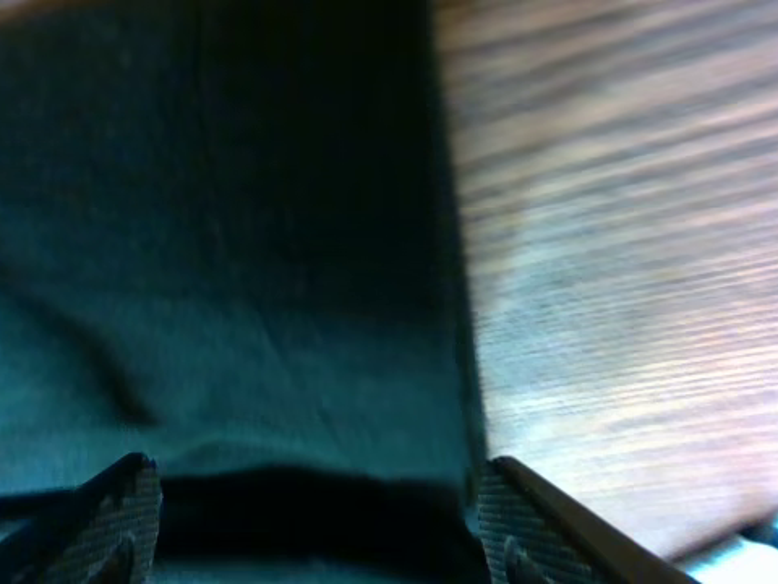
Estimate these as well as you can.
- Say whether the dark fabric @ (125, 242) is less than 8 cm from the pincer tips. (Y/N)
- Y.
